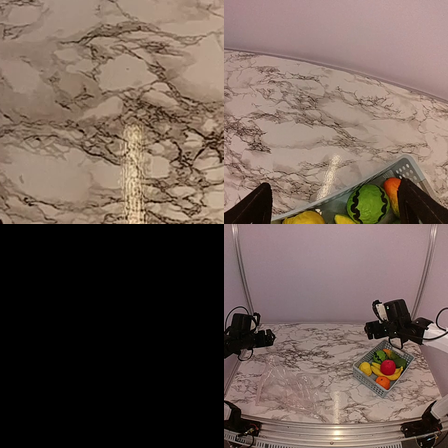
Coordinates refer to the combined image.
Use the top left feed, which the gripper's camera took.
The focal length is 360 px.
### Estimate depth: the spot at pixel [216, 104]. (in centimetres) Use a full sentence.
In camera coordinates, the spot at pixel [216, 104] has a depth of 35.0 centimetres.

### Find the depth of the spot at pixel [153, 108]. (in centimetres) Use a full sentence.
Seen from the camera, the spot at pixel [153, 108] lies at a depth of 34.1 centimetres.

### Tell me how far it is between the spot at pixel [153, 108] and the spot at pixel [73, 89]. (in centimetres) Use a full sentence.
A straight line from the spot at pixel [153, 108] to the spot at pixel [73, 89] would be 7.9 centimetres long.

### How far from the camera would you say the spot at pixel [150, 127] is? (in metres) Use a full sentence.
The spot at pixel [150, 127] appears at a camera distance of 0.333 metres.

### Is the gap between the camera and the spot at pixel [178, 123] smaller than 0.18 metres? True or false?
False

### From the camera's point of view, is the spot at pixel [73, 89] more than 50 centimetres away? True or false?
False

